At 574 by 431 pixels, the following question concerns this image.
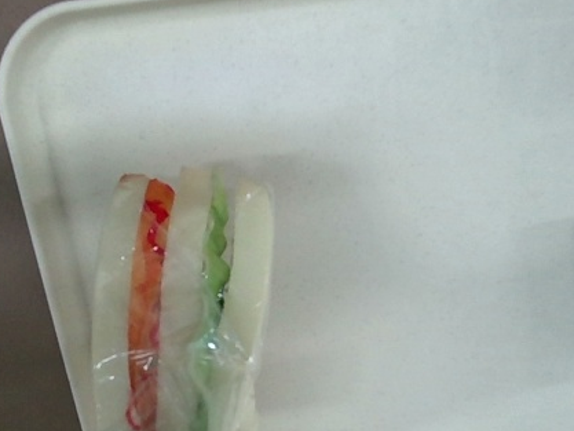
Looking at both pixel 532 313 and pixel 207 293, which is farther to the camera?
pixel 532 313

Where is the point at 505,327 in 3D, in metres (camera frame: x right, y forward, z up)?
(0.095, 0.235, -0.049)

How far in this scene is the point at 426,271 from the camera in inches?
8.98

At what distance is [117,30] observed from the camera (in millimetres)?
202

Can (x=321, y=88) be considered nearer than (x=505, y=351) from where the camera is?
Yes

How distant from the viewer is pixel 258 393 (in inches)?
9.30

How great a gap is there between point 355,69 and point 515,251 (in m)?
0.100

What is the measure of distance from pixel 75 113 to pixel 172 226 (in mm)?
89

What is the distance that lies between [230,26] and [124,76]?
4.4 cm

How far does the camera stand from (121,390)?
12.9 centimetres

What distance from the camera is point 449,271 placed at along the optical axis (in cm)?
22.9

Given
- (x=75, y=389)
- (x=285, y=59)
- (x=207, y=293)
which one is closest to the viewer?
(x=207, y=293)

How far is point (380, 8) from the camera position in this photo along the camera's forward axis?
206 mm

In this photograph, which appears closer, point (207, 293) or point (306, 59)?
point (207, 293)

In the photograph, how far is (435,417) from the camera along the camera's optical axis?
24.4cm

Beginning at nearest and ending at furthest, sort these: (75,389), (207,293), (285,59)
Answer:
(207,293)
(285,59)
(75,389)

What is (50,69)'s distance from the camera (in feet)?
0.668

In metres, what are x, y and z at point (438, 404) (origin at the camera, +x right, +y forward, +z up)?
(0.069, 0.242, -0.087)

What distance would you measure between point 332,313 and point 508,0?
13.6cm

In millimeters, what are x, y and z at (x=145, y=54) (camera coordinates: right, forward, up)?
(-54, 205, 60)

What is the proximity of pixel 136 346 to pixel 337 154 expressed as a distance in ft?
0.382

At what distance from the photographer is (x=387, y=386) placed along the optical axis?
0.784 feet

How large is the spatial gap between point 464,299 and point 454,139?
6.8 centimetres
